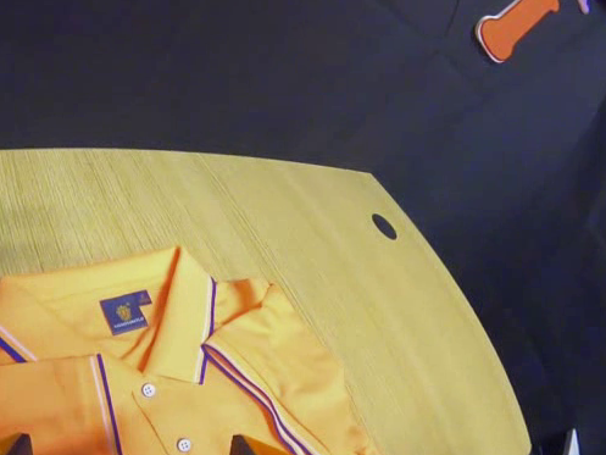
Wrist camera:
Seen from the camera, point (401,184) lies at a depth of 87 cm.
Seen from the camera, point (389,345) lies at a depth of 45 cm.
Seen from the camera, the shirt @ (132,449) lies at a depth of 19 cm.
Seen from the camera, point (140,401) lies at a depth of 21 cm.
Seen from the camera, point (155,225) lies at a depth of 35 cm.
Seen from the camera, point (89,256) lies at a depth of 28 cm.
